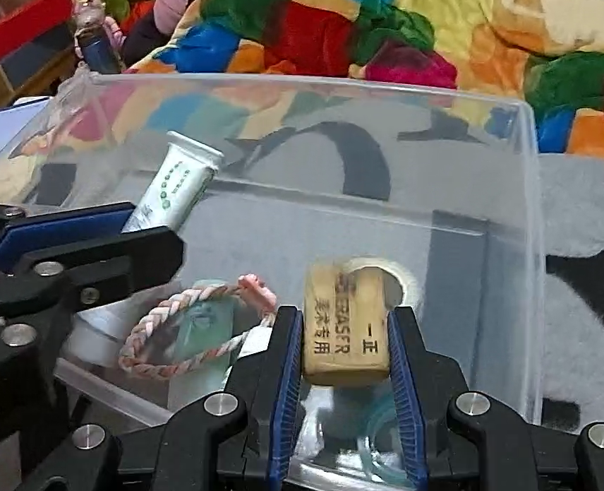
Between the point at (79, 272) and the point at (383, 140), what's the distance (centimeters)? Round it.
Roughly 15 cm in a straight line.
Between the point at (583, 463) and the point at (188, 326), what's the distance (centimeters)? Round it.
Roughly 16 cm in a straight line.
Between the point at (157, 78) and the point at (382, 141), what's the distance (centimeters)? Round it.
Roughly 12 cm in a straight line.
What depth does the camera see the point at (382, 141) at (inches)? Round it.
The depth is 8 in.
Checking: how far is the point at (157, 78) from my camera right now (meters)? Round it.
I'd say 0.21 m.
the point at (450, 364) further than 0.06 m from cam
Yes.
